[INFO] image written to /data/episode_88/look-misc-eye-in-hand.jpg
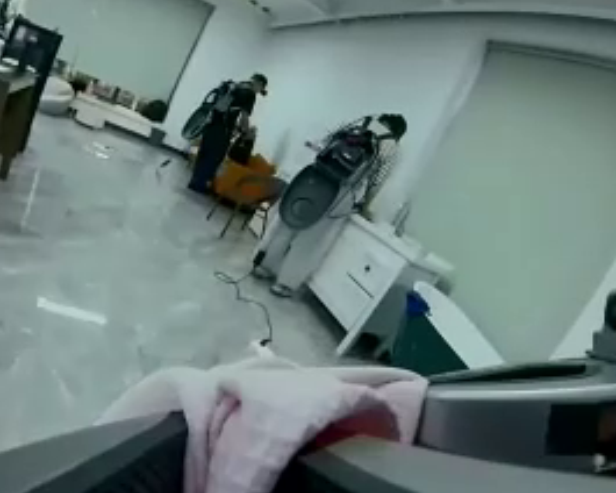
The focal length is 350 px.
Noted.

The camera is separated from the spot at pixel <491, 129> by 2.62 m.
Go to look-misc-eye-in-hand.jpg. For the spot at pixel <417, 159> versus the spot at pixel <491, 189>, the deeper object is the spot at pixel <417, 159>.
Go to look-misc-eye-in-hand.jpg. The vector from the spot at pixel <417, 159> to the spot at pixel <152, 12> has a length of 4.14 m.
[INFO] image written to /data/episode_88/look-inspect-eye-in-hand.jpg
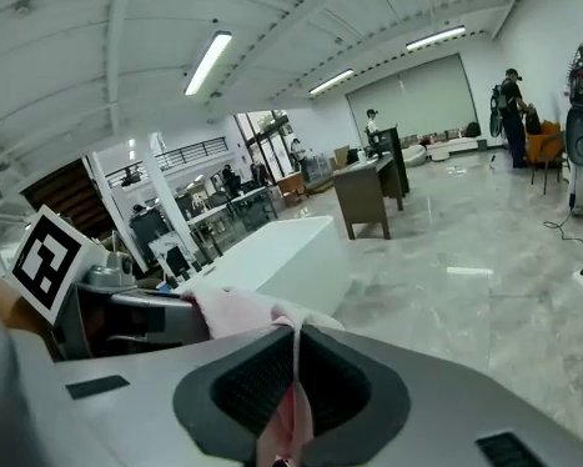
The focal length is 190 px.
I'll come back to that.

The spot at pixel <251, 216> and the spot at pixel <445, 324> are 4.07 m apart.
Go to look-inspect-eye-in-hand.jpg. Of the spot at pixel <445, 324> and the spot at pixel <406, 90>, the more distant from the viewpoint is the spot at pixel <406, 90>.
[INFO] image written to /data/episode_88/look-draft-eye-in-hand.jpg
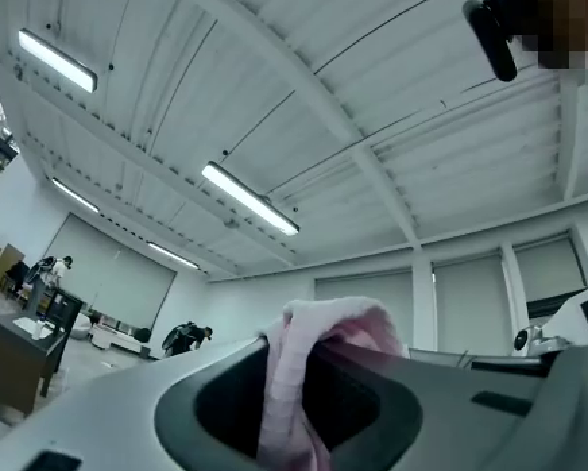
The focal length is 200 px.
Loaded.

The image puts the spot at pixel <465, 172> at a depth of 1.51 m.
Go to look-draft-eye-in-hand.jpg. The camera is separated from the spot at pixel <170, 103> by 1.50 m.
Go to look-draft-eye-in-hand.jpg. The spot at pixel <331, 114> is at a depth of 1.25 m.
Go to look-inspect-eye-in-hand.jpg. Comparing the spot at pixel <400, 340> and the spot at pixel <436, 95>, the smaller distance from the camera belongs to the spot at pixel <400, 340>.
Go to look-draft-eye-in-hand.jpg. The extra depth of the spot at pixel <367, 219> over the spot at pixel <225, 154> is 0.44 m.
